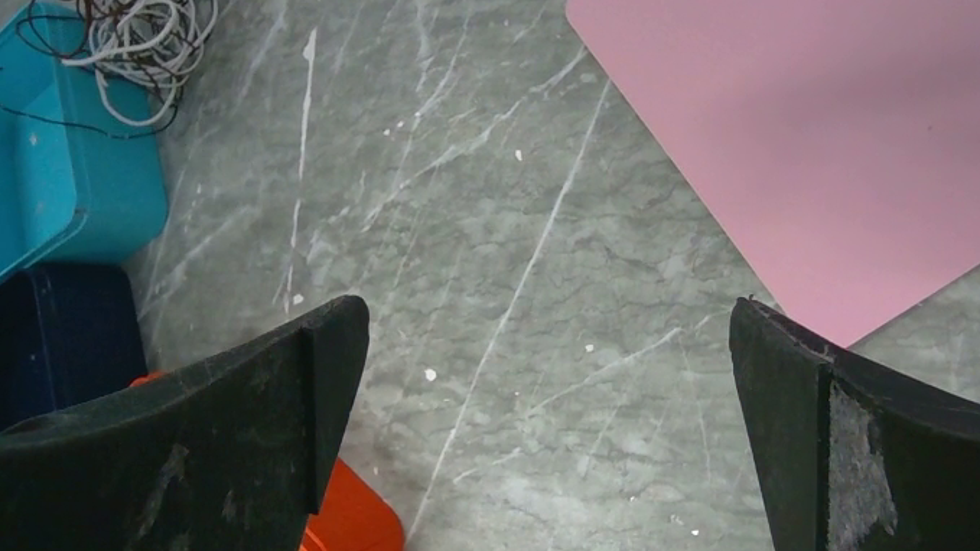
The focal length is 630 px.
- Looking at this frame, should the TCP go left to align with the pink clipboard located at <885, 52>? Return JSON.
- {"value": false}
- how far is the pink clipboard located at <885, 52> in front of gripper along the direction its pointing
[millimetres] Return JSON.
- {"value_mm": 146}
